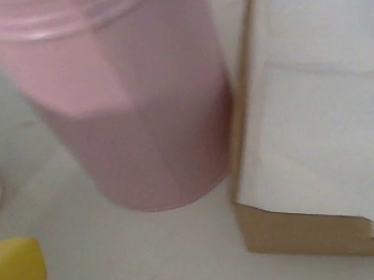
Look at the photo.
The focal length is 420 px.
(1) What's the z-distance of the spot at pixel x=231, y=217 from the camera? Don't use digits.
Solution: nine inches
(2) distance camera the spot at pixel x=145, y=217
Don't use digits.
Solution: ten inches
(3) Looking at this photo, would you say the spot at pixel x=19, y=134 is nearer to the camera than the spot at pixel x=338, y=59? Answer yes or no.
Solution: no
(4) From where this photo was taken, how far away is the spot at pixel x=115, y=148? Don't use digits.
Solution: eight inches
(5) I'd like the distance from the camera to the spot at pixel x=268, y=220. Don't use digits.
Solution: seven inches
